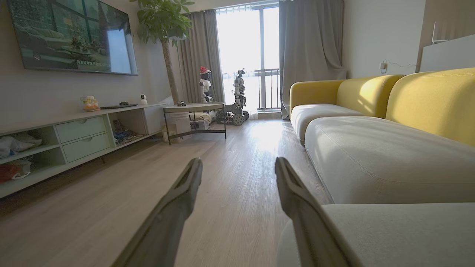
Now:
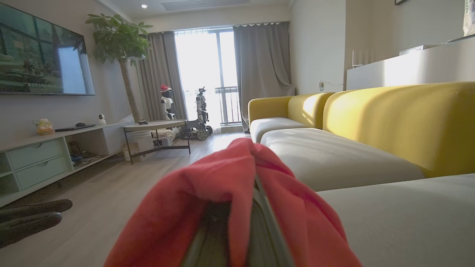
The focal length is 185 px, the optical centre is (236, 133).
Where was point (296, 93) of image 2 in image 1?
[348, 77]
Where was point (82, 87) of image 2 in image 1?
[127, 67]
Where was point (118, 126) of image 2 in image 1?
[158, 106]
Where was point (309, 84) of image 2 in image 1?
[366, 66]
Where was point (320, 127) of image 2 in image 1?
[383, 116]
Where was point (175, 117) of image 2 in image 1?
[213, 100]
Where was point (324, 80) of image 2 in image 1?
[389, 61]
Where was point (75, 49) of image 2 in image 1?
[121, 29]
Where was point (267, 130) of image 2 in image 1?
[315, 117]
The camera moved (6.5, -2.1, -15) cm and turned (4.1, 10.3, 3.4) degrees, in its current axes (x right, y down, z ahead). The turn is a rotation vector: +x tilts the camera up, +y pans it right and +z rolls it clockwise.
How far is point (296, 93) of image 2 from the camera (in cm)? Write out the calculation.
In image 1: (348, 77)
Lens distortion: small
Corrected for the turn = (348, 77) rotated by (-4.1, -10.3, -3.4) degrees = (302, 90)
Parallax in x = 302 - 296 = 6 px, too small to triangulate
Depth by eye ~ 350.0 cm
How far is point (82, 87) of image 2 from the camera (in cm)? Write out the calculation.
In image 1: (127, 67)
Lens distortion: small
Corrected for the turn = (127, 67) rotated by (-4.1, -10.3, -3.4) degrees = (76, 82)
Parallax in x = 76 - 82 = -6 px, too small to triangulate
Depth by eye ~ 215.6 cm
